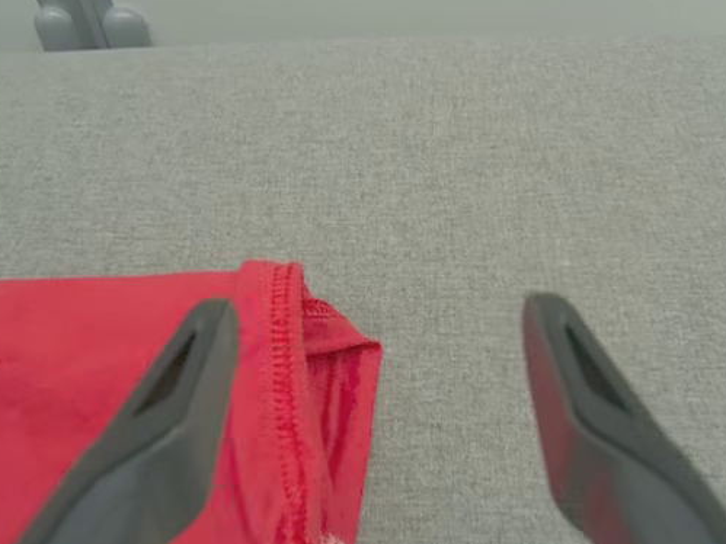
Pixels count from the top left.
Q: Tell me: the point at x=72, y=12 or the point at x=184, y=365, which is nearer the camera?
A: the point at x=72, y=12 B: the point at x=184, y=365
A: B
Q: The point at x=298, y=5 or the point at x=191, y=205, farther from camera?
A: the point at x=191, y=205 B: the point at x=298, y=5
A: B
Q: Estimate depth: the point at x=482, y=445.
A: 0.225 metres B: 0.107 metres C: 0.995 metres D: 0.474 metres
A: A
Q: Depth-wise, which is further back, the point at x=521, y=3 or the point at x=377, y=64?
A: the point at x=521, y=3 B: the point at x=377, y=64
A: A
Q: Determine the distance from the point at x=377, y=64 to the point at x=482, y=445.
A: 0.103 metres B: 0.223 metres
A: B
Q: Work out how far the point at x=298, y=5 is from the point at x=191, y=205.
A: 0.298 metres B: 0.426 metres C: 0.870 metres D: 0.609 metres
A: B
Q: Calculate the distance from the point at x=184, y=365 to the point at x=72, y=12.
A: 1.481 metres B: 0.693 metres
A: B
